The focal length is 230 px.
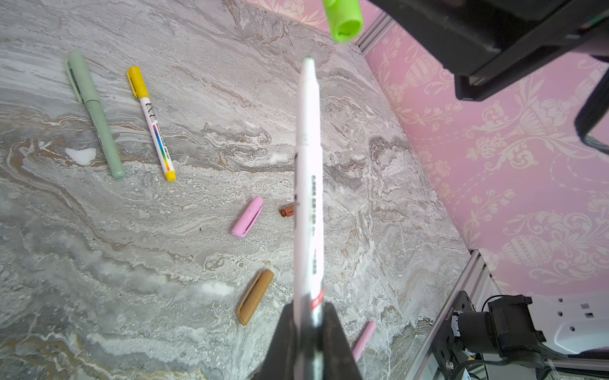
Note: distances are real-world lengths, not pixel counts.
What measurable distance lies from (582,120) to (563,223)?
2.243 ft

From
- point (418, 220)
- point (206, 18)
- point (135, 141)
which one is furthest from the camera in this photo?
point (418, 220)

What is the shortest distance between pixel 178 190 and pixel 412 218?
47.9 centimetres

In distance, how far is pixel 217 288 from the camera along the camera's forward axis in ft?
0.826

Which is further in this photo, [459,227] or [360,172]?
[459,227]

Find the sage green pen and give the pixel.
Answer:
[96,116]

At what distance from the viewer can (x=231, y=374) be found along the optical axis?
0.758 feet

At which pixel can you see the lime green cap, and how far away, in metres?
(341, 9), 0.072 metres

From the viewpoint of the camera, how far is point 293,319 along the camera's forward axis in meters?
0.082

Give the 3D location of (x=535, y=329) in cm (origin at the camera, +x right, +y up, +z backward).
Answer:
(34.5, -19.5, -34.2)

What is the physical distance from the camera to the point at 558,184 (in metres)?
0.539

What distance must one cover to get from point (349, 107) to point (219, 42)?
0.313m

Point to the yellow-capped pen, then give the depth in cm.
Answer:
[153, 124], 26.8 cm

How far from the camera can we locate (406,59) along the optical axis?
2.349ft

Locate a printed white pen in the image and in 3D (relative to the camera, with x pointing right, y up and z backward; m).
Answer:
(305, 180), at (0.001, 0.003, -0.080)

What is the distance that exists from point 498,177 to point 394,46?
48.1 centimetres

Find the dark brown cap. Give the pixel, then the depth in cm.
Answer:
(287, 211), 33.1 cm

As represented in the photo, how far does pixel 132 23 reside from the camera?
31.2 centimetres

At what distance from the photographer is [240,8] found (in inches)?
18.26

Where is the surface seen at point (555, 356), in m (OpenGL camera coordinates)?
(0.351, -0.217, -0.320)

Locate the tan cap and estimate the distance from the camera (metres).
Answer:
(255,296), 0.261 metres

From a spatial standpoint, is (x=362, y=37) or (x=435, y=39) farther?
(x=362, y=37)

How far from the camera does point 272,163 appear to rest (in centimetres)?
35.8
